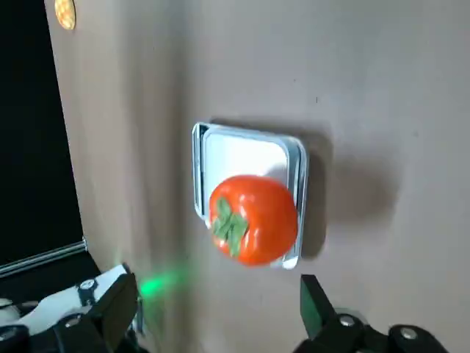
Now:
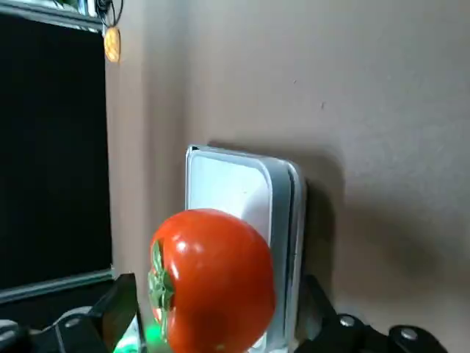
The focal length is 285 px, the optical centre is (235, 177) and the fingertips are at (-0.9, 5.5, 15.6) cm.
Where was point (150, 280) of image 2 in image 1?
[213, 225]
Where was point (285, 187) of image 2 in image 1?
[296, 156]
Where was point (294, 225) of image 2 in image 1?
[301, 180]
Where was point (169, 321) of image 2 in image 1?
[241, 243]
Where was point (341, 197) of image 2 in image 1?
[331, 160]
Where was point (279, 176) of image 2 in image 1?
[292, 148]
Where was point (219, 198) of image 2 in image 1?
[240, 165]
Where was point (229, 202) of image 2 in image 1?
[252, 167]
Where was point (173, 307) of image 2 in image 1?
[247, 233]
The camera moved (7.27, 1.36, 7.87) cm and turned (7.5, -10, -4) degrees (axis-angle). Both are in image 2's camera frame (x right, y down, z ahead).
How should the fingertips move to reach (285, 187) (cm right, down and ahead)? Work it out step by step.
Same point in image 1: (296, 156)
Lens distortion: small
Without the rotation = (296, 156) rotated by (-7.5, 10, 4) degrees = (351, 200)
Parallax in x = 351 - 285 = 66 px
Pixels from centre = 351 - 235 = 116 px
Depth = (focal length * move right - pixels from centre * move ahead) / parallax = (285 * 7.27 - 116 * 7.87) / 66 = (2071.95 - 912.92) / 66 = 1159.03 / 66 = 17.6 cm
Right of the camera = (x - centre x) * depth / focal length = (285 - 235) * 17.6 / 285 = 3.1 cm
Down from the camera = (y - centre y) * depth / focal length = (187 - 177) * 17.6 / 285 = 0.6 cm
Offset = (right, down, depth) - fingertips = (3.1, 0.6, 17.6) - (-0.9, 5.5, 15.6) = (4.0, -4.9, 2.0) cm
Between the fingers? no
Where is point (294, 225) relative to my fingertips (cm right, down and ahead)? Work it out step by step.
Same point in image 1: (301, 180)
Lens distortion: small
Without the rotation = (301, 180) rotated by (-7.5, 10, 4) degrees = (356, 226)
Parallax in x = 356 - 294 = 62 px
Pixels from centre = 356 - 235 = 121 px
Depth = (focal length * move right - pixels from centre * move ahead) / parallax = (285 * 7.27 - 121 * 7.87) / 62 = (2071.95 - 952.27) / 62 = 1119.68 / 62 = 18.1 cm
Right of the camera = (x - centre x) * depth / focal length = (294 - 235) * 18.1 / 285 = 3.7 cm
Down from the camera = (y - centre y) * depth / focal length = (225 - 177) * 18.1 / 285 = 3.0 cm
Offset = (right, down, depth) - fingertips = (3.7, 3.0, 18.1) - (-0.9, 5.5, 15.6) = (4.6, -2.5, 2.5) cm
Between the fingers? no
